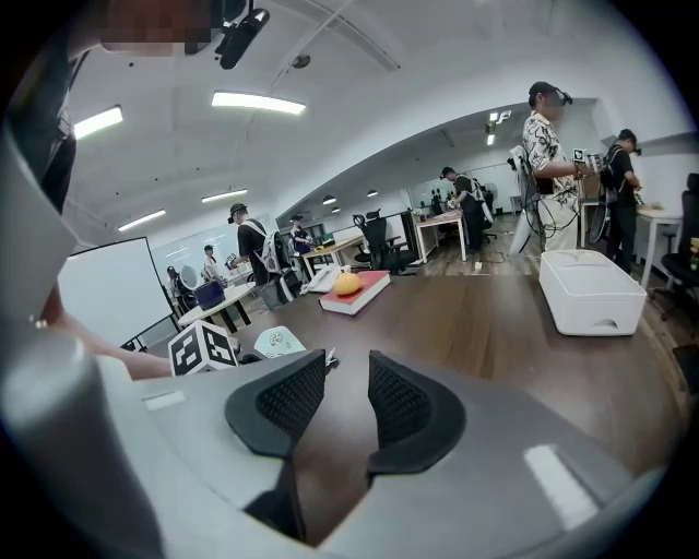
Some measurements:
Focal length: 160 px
The distance from the camera to the point at (386,363) comes out to 0.3 feet.
The camera sees the point at (474,145) at a depth of 11.6 feet.
The distance of the point at (439,152) from the point at (464,154) is about 2.6 feet.
The range from the camera to the point at (439,152) is 13.7 feet.
From the viewpoint of this photo, the point at (375,301) is 1.9 feet away.
The scene depth at the point at (393,181) is 16.2 feet.
Straight-line distance, the point at (393,181) to the point at (375,301): 18.2 feet.
